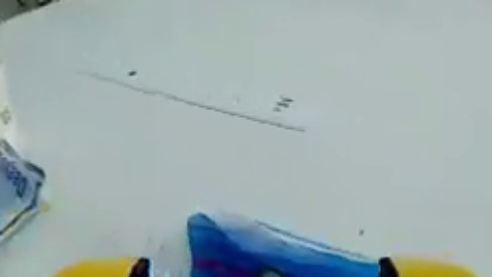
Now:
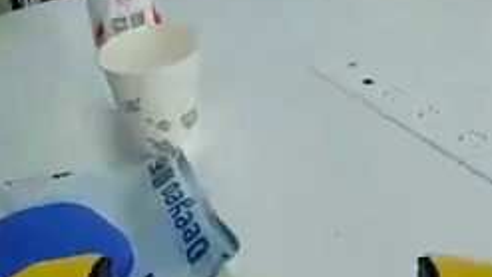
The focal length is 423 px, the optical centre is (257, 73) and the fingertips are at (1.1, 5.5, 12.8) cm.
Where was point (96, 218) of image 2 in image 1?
out of view
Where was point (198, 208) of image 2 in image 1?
[18, 163]
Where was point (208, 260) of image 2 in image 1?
[29, 190]
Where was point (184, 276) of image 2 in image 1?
[17, 205]
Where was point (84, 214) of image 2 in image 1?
out of view
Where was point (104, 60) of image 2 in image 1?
out of view
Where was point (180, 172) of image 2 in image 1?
[5, 152]
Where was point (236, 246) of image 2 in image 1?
[43, 175]
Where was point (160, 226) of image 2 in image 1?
out of view
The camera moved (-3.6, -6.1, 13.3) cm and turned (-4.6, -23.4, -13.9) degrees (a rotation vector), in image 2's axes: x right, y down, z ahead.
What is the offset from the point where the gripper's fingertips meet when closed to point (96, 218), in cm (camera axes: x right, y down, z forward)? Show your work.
Match in image 1: out of view, so can't triangulate
Depth by eye ≈ 23.5 cm
Right of the camera ≈ -9.9 cm
Down from the camera ≈ 8.9 cm
Offset = (right, down, depth) − fingertips = (-9.9, 8.9, 23.5) − (1.1, 5.5, 12.8) = (-11.0, 3.4, 10.7) cm
Would the fingertips close on that exact spot? no
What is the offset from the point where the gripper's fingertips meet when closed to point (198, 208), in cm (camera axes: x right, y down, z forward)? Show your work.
Match in image 1: (18, 163)
Lens distortion: large, but it mostly cancels out here
Corrected for the turn = (18, 163) rotated by (4.6, 23.4, 13.9) degrees = (204, 86)
Parallax in y = 86 − 208 = -122 px
Pixels from centre = 86 − 73 = 13 px
Depth = (focal length × move down − pixels from centre × move ahead) / parallax = (423 × (-6.1) − 13 × 13.3) / (-122) = (-2580.3 − 172.9) / (-122) = -2753.2 / (-122) = 22.6 cm
Right of the camera ≈ -3.3 cm
Down from the camera ≈ 7.5 cm
Offset = (right, down, depth) − fingertips = (-3.3, 7.5, 22.6) − (1.1, 5.5, 12.8) = (-4.4, 2.0, 9.8) cm
Would the fingertips close on that exact spot? no
